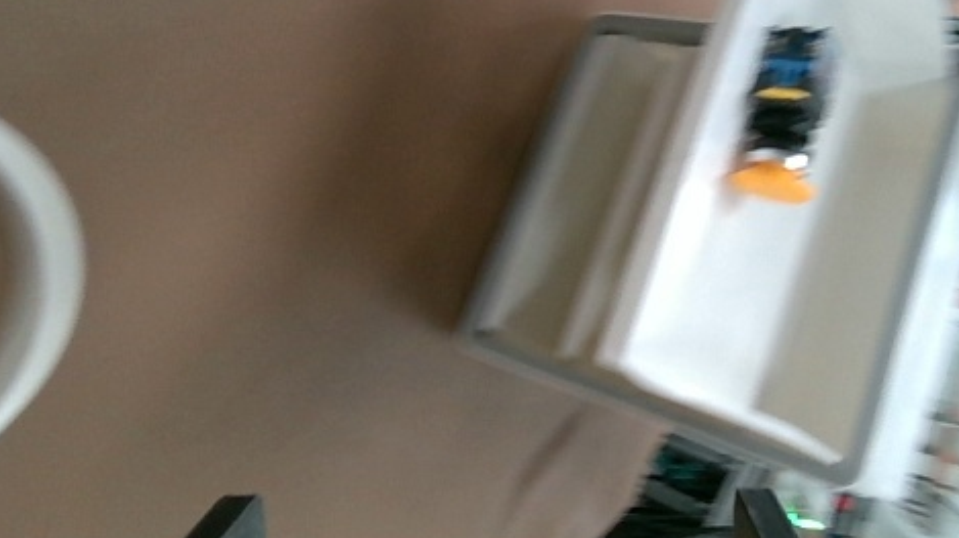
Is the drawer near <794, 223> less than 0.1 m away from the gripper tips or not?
no
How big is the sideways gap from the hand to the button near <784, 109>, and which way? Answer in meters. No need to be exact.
0.12 m to the right
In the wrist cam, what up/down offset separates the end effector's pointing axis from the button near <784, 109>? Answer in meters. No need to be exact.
0.09 m up
